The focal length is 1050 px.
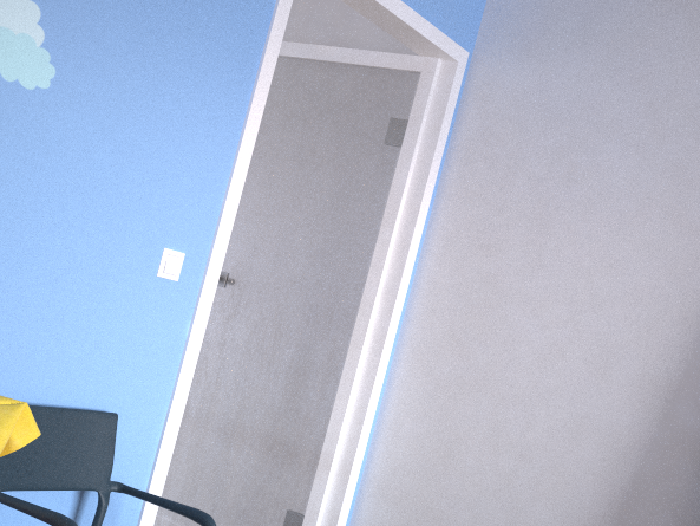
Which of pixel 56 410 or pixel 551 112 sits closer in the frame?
pixel 56 410

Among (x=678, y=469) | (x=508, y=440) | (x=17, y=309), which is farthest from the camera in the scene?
(x=508, y=440)

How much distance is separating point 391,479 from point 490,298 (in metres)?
0.75

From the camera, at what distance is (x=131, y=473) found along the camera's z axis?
9.56ft

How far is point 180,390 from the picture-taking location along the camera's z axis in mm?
2992

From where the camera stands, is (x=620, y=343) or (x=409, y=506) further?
(x=409, y=506)

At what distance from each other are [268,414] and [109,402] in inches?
48.2

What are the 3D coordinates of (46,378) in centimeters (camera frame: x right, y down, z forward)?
(-75, 29, 263)

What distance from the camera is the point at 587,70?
3.63m

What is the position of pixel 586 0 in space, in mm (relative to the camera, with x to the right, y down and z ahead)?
(831, -920, 3688)

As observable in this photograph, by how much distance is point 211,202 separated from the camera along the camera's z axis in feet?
9.78

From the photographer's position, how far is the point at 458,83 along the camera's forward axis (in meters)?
3.86

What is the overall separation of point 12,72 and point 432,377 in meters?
1.89

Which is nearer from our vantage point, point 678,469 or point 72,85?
point 72,85

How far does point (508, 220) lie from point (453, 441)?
80 centimetres

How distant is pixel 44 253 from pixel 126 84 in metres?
0.47

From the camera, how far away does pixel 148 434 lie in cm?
294

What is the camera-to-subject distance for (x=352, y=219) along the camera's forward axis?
3.93 m

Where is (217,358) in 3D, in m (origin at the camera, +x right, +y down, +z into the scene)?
(-0.52, 0.38, 4.14)

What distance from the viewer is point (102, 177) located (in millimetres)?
2663

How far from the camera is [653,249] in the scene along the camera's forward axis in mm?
3366

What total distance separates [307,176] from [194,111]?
1.23 metres

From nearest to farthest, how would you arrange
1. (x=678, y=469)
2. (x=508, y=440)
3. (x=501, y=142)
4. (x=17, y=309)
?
1. (x=17, y=309)
2. (x=678, y=469)
3. (x=508, y=440)
4. (x=501, y=142)
